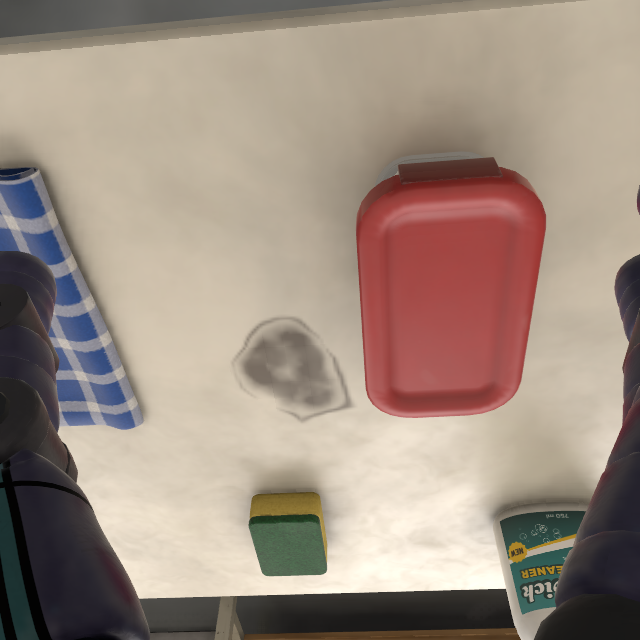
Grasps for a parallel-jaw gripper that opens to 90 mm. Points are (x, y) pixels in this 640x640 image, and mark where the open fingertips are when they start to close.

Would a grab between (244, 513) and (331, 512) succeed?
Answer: Yes

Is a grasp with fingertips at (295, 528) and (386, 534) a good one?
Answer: No

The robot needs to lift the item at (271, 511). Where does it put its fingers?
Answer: [[247, 528], [335, 525]]

